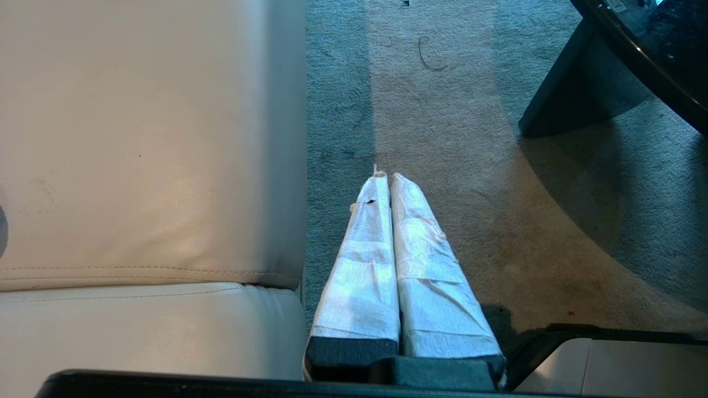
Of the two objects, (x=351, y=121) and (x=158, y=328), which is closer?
(x=158, y=328)

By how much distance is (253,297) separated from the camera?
0.841 feet

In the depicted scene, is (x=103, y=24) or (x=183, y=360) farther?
(x=103, y=24)

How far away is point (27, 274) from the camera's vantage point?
0.803 feet

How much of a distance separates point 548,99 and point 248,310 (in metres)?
0.536

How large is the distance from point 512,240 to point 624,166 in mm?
275

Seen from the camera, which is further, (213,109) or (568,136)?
(568,136)

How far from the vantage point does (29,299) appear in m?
0.240

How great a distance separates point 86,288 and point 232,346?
109 mm

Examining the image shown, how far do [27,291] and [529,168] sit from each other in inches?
29.14

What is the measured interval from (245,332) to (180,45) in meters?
0.223

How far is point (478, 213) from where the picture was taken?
681mm

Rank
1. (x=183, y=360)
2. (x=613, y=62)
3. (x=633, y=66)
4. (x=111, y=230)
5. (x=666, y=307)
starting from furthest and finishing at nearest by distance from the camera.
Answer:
(x=666, y=307) → (x=613, y=62) → (x=633, y=66) → (x=111, y=230) → (x=183, y=360)

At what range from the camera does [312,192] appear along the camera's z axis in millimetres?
700

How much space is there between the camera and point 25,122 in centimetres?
26.3

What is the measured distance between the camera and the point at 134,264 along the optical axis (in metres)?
0.245

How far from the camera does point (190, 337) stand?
0.755 feet

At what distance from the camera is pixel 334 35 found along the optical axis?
2.623 ft

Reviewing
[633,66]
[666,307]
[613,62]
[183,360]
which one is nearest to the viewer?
[183,360]

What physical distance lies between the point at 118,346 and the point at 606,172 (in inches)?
31.83

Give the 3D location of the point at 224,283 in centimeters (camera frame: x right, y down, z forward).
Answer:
(-9.0, 5.5, 24.9)

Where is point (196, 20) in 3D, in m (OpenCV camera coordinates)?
(-0.126, -0.147, 0.284)

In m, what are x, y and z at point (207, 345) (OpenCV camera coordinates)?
(-0.094, 0.091, 0.230)
